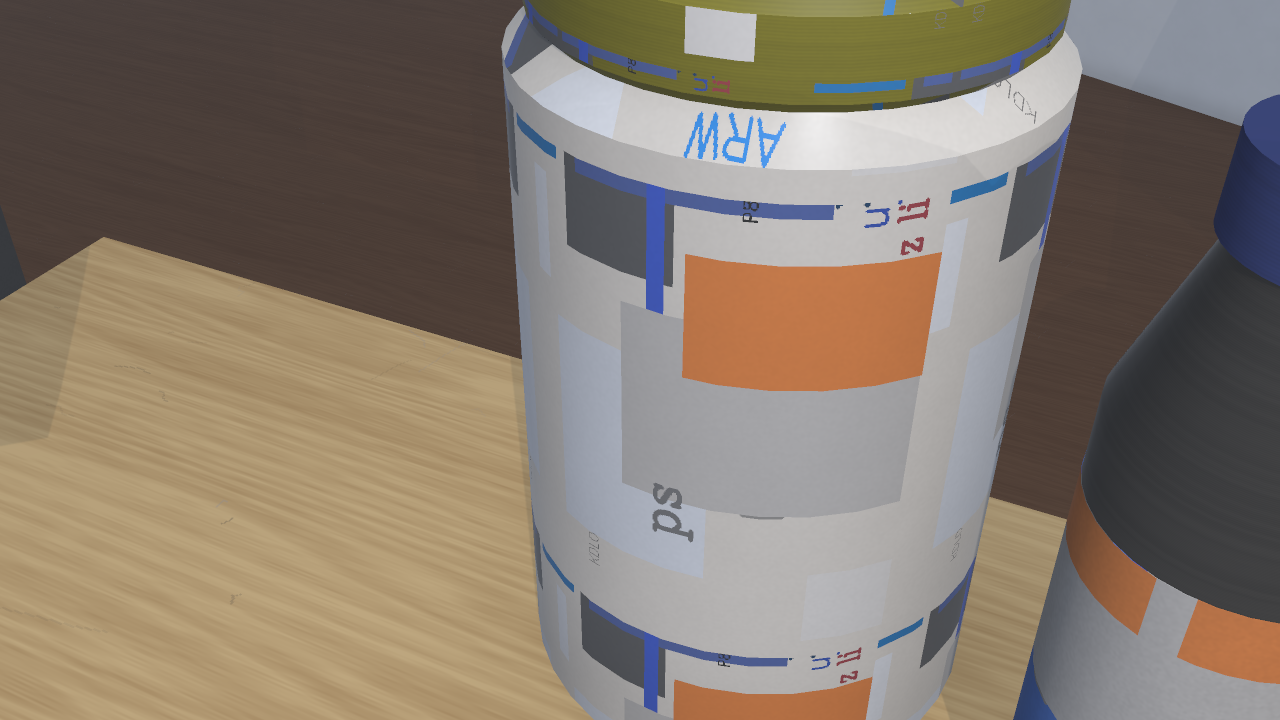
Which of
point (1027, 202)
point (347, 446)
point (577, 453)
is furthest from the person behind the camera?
point (347, 446)

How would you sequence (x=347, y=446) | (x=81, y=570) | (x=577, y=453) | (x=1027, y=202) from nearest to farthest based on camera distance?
(x=1027, y=202) → (x=577, y=453) → (x=81, y=570) → (x=347, y=446)

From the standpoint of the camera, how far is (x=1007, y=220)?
17.1 centimetres

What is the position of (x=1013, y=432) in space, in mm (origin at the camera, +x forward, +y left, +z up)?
(1645, -484, -94)

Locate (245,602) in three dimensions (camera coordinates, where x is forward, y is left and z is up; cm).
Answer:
(26.8, 8.3, -5.1)

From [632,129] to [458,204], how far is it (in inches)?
79.16

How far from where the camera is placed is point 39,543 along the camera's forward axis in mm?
282

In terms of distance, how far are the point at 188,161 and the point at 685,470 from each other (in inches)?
88.86

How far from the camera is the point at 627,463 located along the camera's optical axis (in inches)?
7.56

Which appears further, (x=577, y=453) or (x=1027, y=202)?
(x=577, y=453)

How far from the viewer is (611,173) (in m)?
0.165

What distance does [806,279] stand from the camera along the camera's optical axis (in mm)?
164

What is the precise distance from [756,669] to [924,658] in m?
0.034

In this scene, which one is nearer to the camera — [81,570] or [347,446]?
[81,570]

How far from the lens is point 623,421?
18.8 centimetres

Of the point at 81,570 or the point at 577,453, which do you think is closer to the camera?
the point at 577,453

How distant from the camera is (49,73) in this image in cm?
257.4

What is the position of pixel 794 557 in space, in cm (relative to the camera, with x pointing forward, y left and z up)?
(19.4, -2.4, -3.0)

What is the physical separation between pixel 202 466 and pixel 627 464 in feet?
0.496

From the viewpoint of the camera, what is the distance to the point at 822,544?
0.632ft

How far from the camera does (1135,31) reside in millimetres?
2459

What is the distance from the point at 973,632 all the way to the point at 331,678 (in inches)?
5.12
